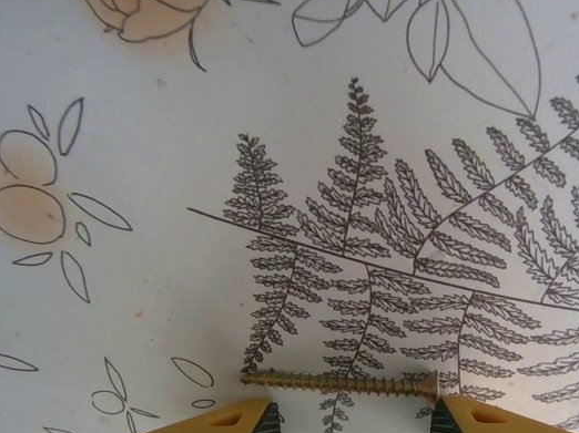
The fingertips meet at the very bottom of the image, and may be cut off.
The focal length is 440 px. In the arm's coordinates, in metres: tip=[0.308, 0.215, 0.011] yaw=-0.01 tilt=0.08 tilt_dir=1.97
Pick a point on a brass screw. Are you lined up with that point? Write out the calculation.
Brass screw: pixel (324, 381)
Spot straight below the gripper: (356, 417)
Offset right in the picture ≈ -0.007 m
Offset up in the picture ≈ 0.010 m
Picture right, in the arm's axes = (cos(yaw), sin(yaw)) = (cos(-0.01), sin(-0.01)) = (1.000, -0.010)
Picture up, in the arm's axes = (-sin(yaw), cos(yaw)) = (0.010, 1.000)
Move = offset right · picture right + offset up · picture up = -0.007 · (1.000, -0.010) + 0.010 · (0.010, 1.000) = (-0.007, 0.010) m
Target = tip + move = (0.308, 0.215) + (-0.007, 0.010) = (0.301, 0.225) m
Length of the move = √((-0.007)² + 0.010²) = 0.012 m
Lined up (within 0.02 m)? 0.012 < 0.02, so yes
